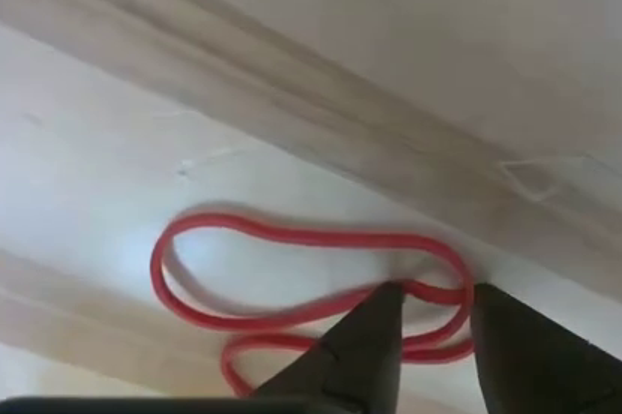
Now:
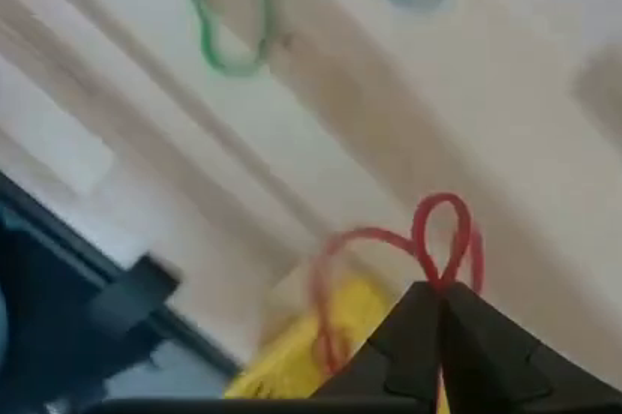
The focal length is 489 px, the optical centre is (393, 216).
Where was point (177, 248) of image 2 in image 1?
out of view
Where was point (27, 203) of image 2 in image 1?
out of view
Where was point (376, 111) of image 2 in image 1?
out of view
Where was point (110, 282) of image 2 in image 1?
out of view
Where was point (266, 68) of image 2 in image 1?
out of view
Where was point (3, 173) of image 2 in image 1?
out of view
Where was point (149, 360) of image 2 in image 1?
out of view
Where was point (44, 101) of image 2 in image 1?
out of view
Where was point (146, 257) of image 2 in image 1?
out of view
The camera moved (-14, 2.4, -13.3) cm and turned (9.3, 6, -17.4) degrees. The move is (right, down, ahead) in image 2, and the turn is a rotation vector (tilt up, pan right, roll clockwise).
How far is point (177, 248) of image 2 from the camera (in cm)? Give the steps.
Same point in image 1: out of view, so can't triangulate
Depth by eye: about 25.6 cm
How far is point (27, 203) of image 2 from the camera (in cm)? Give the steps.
Same point in image 1: out of view, so can't triangulate
Depth by eye: about 25.1 cm
